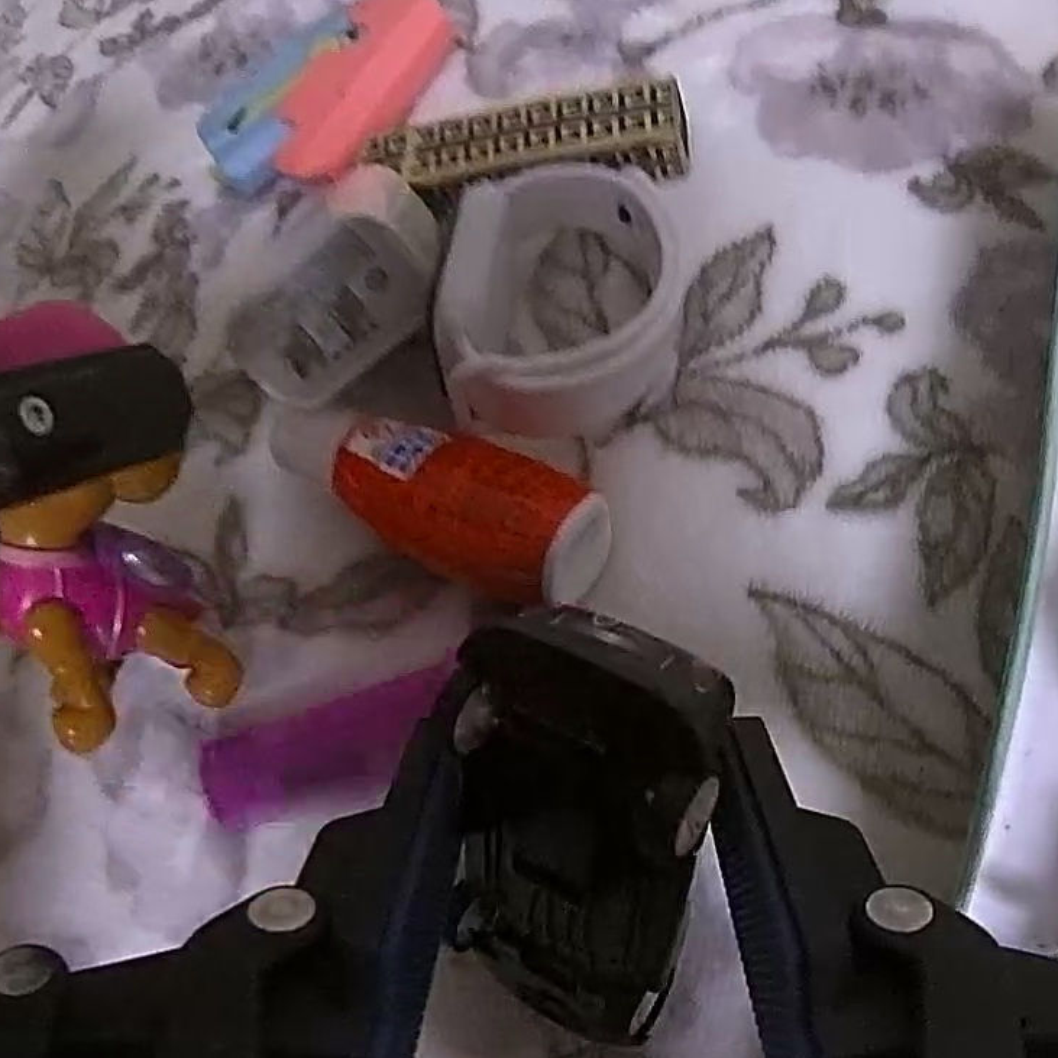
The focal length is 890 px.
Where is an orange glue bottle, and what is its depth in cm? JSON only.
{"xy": [469, 504], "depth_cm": 15.3}
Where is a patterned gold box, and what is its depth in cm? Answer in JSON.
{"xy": [549, 135], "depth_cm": 18.8}
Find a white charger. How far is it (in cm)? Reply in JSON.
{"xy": [339, 294], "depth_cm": 16.3}
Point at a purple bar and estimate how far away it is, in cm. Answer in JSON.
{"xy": [317, 750], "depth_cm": 15.6}
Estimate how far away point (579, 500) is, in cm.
15.0
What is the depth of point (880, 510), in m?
0.154
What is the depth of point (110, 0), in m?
0.326
